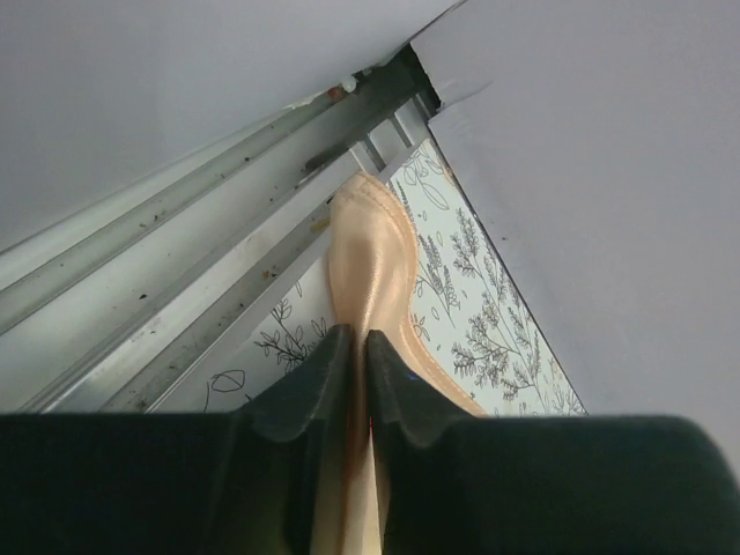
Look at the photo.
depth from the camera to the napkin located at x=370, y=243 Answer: The napkin located at x=370, y=243 is at a depth of 5.7 in.
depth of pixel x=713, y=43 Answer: Pixel x=713, y=43 is at a depth of 6.9 in.
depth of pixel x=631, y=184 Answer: Pixel x=631, y=184 is at a depth of 8.7 in.
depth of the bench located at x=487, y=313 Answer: The bench located at x=487, y=313 is at a depth of 8.9 in.
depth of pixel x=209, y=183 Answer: Pixel x=209, y=183 is at a depth of 7.5 in.
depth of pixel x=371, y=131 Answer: Pixel x=371, y=131 is at a depth of 8.7 in.
